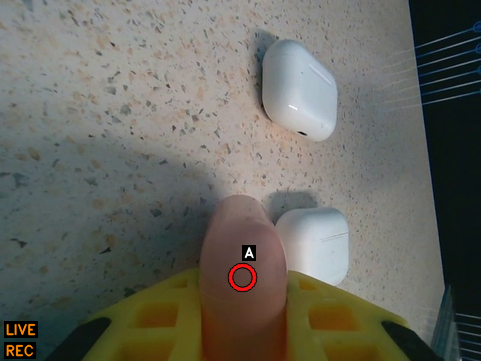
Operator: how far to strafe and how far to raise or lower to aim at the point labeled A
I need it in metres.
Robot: left 0.000 metres and up 0.024 metres
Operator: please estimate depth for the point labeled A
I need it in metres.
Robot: 0.064 metres
